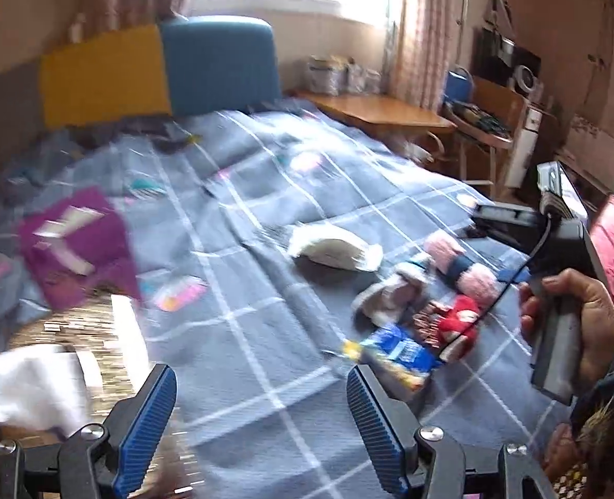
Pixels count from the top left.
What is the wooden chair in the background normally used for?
Sitting on.
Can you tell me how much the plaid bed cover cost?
No, I can't tell its price.
What's the camera depth reading for the spot at 41,159 in cm? Answer in JSON.
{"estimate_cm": 58.4}
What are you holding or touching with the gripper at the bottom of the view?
My gripper's jaws are open and don't appear to be holding anything.
Determine the additional camera distance of the desk at 371,114 over the purple box at 76,243. Answer in cm. Answer in JSON.
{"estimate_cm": 86.1}
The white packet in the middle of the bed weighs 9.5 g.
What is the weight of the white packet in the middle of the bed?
9.5 g.
Are the camera and the gold tissue box at 86,336 less than 8 cm apart? Answer in JSON.
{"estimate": false}
